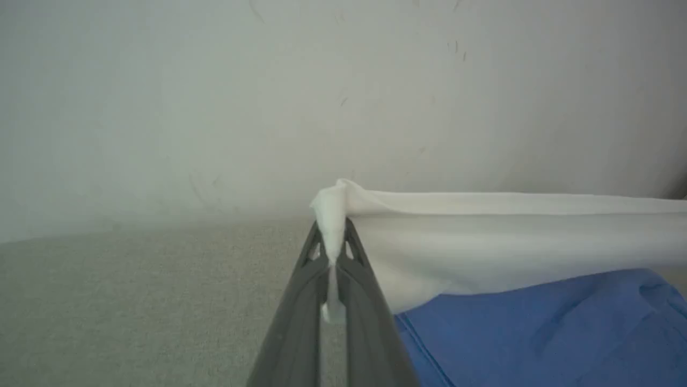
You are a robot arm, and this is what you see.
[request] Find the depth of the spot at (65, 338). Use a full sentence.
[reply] The depth of the spot at (65, 338) is 200 millimetres.
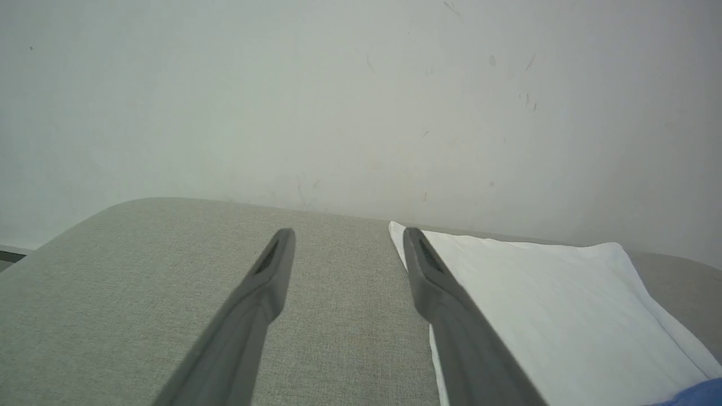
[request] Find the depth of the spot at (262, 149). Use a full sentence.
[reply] The depth of the spot at (262, 149) is 560 millimetres.
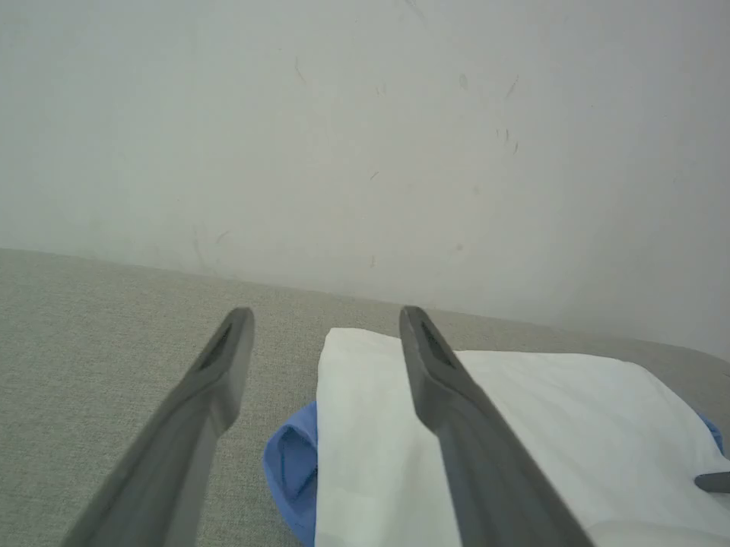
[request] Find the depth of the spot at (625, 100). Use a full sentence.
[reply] The depth of the spot at (625, 100) is 484 millimetres.
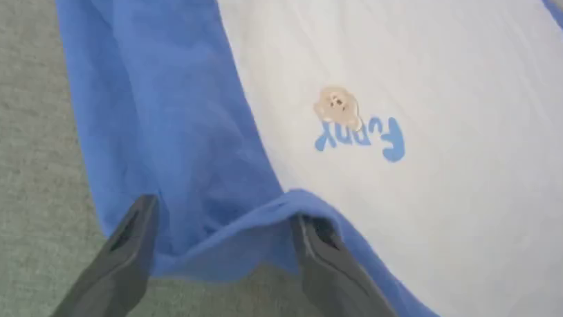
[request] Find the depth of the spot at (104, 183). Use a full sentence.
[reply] The depth of the spot at (104, 183) is 111 millimetres.
